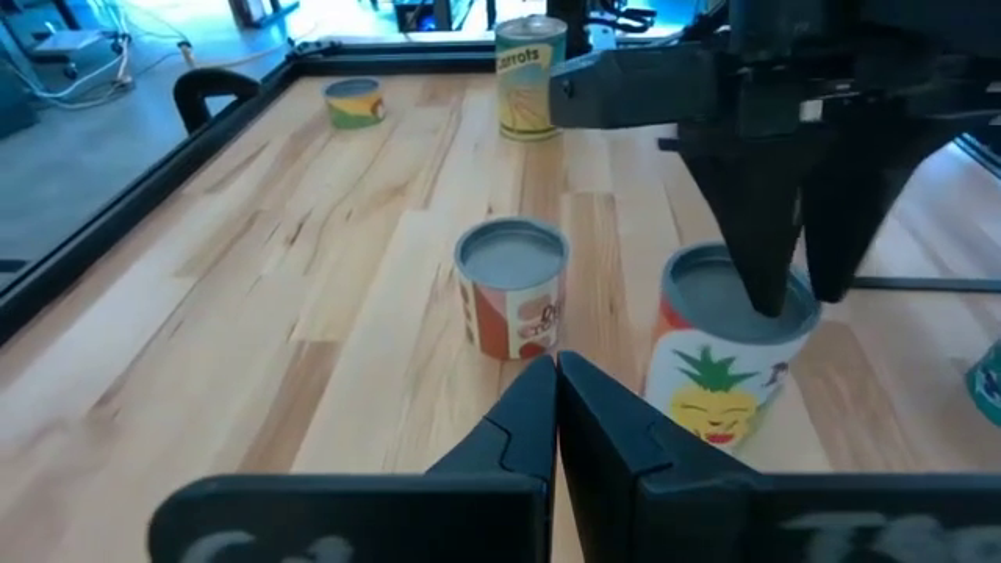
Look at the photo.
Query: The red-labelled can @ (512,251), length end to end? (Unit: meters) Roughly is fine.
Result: I'd say 0.08 m.
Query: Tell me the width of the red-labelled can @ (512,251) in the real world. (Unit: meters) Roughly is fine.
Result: 0.06 m
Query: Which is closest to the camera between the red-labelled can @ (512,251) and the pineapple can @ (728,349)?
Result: I'd say the pineapple can.
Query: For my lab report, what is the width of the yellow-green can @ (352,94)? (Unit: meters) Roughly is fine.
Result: About 0.06 m.
